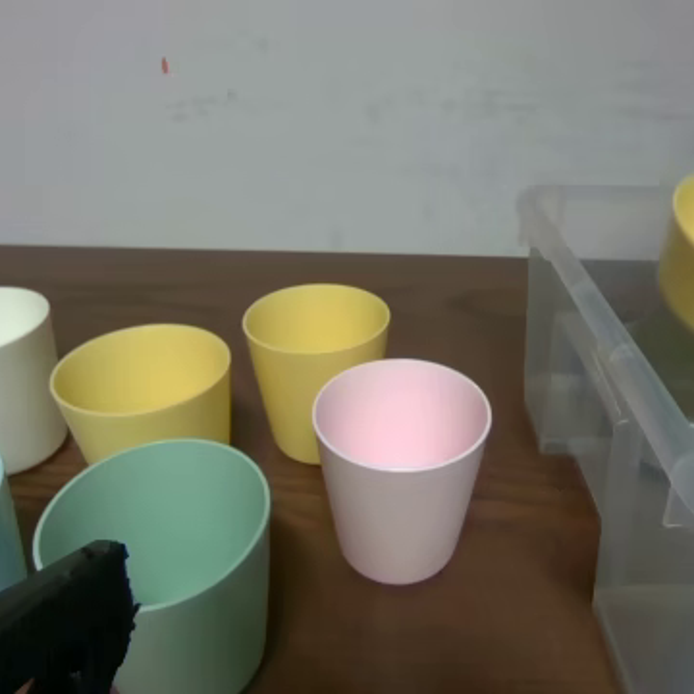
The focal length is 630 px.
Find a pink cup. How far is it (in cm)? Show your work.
Location: (401, 407)
Edge pixels: (390, 360), (433, 573)
Apparent size = √((433 − 390)² + (573 − 360)²) = 217 px
True size ≈ 9.9 cm
Depth = focal length × true size / apparent size = 630 × 9.9 / 217 = 28.7 cm
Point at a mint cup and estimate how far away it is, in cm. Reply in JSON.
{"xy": [174, 498], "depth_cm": 25.2}
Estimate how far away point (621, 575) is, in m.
0.244
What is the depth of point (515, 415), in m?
0.401
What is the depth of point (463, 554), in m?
0.304
